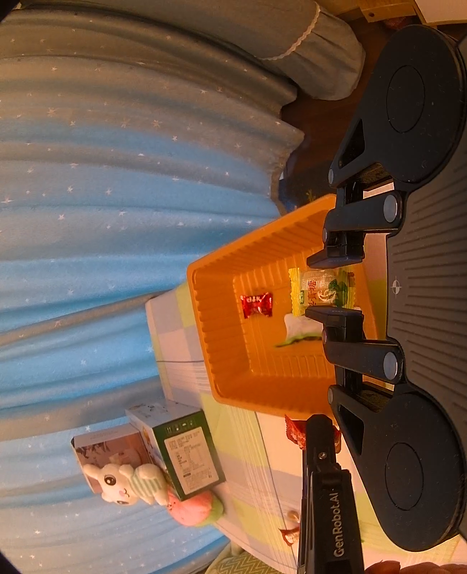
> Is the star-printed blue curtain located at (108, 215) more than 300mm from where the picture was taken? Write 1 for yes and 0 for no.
1
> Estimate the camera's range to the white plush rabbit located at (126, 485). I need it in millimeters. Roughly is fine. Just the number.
426
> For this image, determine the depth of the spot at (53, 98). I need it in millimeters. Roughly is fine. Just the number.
486
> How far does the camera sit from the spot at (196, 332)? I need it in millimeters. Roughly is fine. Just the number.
530
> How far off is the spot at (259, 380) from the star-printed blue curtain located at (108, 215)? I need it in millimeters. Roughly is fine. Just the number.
598
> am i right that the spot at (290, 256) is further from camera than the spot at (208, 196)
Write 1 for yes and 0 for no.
0
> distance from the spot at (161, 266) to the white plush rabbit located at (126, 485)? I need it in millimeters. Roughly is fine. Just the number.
660
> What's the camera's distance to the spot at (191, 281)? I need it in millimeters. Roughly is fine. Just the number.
402
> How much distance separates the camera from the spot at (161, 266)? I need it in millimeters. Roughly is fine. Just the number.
853
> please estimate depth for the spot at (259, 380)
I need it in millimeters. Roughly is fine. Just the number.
387
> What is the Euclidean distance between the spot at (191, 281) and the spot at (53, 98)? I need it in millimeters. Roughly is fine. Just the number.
744
